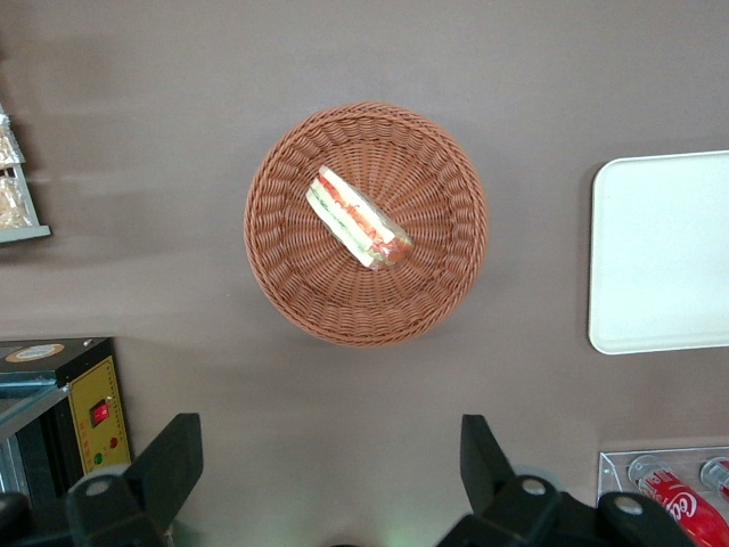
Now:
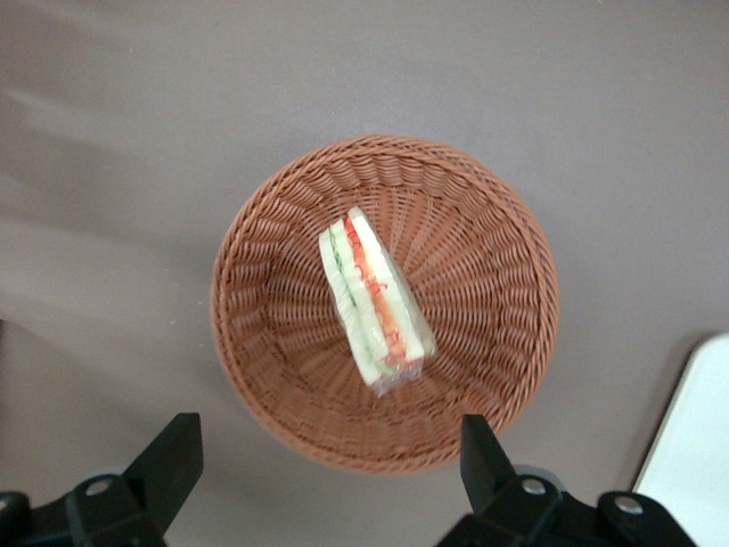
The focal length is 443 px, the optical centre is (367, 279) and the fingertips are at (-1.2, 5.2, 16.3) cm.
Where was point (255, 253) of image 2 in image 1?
[268, 222]
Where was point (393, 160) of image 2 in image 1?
[335, 124]
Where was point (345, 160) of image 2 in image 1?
[303, 136]
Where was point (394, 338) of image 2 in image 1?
[373, 234]
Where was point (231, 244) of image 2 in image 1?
[250, 220]
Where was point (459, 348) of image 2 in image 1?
[429, 237]
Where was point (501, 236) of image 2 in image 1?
[426, 149]
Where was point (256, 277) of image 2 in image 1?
[274, 239]
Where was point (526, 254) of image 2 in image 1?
[446, 154]
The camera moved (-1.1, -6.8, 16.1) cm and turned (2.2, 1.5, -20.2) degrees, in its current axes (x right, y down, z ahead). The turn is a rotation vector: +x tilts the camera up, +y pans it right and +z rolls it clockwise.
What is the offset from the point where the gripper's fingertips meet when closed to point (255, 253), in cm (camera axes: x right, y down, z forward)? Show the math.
In image 1: (268, 222)
Lens distortion: small
With the camera's turn undone = (268, 222) rotated by (-2.2, -1.5, 20.2) degrees = (279, 206)
Disparity in y = 206 - 253 = -47 px
Pixels from centre = 206 - 279 = -73 px
Depth = (focal length * move down - pixels from centre * move ahead) / disparity = (443 * (-6.8) - (-73) * 16.1) / (-47) = (-3012.4 - (-1175.3)) / (-47) = -1837.1 / (-47) = 39.1 cm
Right of the camera = (x - centre x) * depth / focal length = (255 - 367) * 39.1 / 443 = -9.9 cm
Down from the camera = (y - centre y) * depth / focal length = (253 - 279) * 39.1 / 443 = -2.3 cm
Offset = (right, down, depth) - fingertips = (-9.9, -2.3, 39.1) - (-1.2, 5.2, 16.3) = (-8.7, -7.5, 22.8) cm
Between the fingers? no
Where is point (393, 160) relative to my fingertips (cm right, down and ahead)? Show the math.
In image 1: (335, 124)
Lens distortion: small
With the camera's turn undone = (335, 124) rotated by (-2.2, -1.5, 20.2) degrees = (376, 139)
Disparity in y = 139 - 160 = -21 px
Pixels from centre = 139 - 279 = -140 px
Depth = (focal length * move down - pixels from centre * move ahead) / disparity = (443 * (-6.8) - (-140) * 16.1) / (-21) = (-3012.4 - (-2254)) / (-21) = -758.4 / (-21) = 36.1 cm
Right of the camera = (x - centre x) * depth / focal length = (393 - 367) * 36.1 / 443 = 2.1 cm
Down from the camera = (y - centre y) * depth / focal length = (160 - 279) * 36.1 / 443 = -9.7 cm
Offset = (right, down, depth) - fingertips = (2.1, -9.7, 36.1) - (-1.2, 5.2, 16.3) = (3.3, -14.9, 19.8) cm
Between the fingers? no
